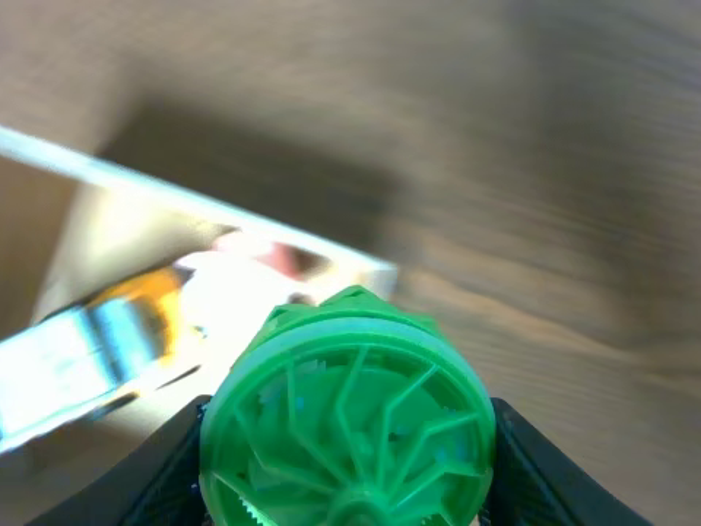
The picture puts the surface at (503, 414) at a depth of 7.9cm.
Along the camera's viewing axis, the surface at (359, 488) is 6.9cm out.
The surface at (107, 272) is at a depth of 28.4cm.
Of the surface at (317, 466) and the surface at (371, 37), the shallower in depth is the surface at (317, 466).
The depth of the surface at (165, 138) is 28.9cm.
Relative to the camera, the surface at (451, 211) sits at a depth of 29.9cm.
